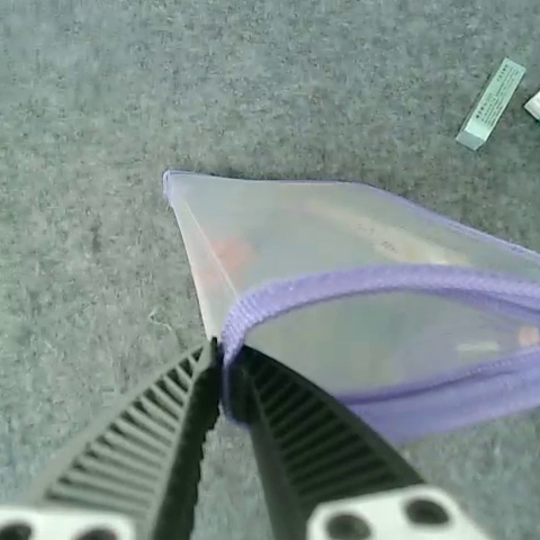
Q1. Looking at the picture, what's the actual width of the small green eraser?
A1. 1.8 cm.

